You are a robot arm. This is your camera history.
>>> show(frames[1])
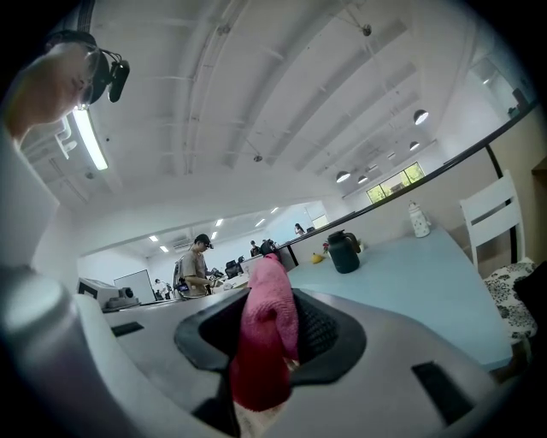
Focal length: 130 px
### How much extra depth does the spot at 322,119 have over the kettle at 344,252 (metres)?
2.38 m

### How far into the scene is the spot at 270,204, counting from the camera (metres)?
3.74 m

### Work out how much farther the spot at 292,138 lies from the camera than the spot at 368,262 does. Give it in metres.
2.68 m

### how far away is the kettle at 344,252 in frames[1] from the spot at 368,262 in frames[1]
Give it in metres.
0.15 m

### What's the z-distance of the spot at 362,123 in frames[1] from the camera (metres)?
3.16 m

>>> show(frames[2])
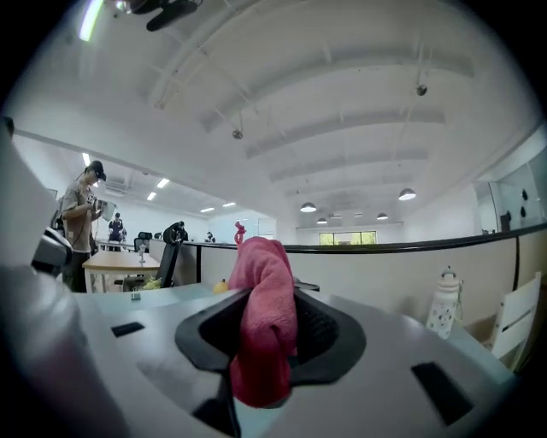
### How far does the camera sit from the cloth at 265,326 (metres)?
0.07 m

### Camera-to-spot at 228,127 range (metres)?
2.42 m

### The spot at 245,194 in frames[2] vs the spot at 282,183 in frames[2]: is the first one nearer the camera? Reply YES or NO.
YES

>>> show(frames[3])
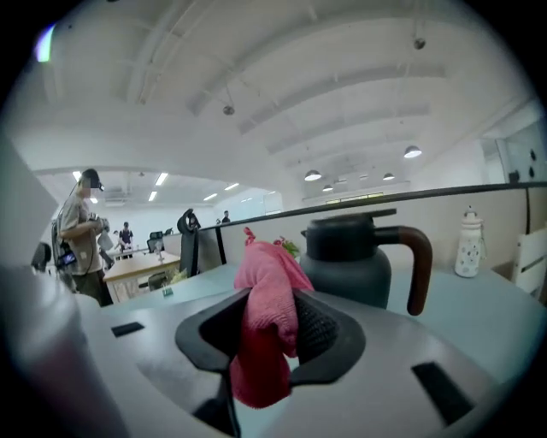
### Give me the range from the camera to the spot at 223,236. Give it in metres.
0.83 m

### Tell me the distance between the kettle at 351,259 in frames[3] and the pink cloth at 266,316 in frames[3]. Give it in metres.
0.11 m

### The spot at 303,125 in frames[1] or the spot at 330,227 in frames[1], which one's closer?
The spot at 330,227 in frames[1]

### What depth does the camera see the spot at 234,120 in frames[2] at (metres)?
2.22 m

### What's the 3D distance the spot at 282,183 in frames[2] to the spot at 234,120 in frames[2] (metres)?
2.93 m

